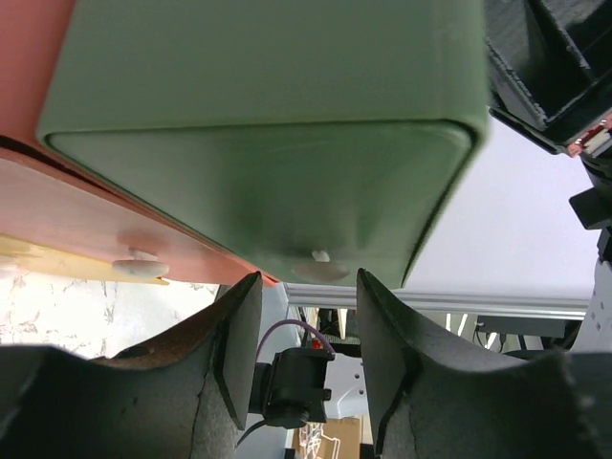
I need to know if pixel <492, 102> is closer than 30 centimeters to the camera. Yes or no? Yes.
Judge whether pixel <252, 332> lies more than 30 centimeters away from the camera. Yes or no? No.
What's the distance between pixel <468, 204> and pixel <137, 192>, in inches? 24.0 inches.
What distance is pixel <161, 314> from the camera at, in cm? 36.6 centimeters.
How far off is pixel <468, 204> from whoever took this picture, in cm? 61.3 centimeters.
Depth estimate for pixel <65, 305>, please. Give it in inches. 9.9 inches.
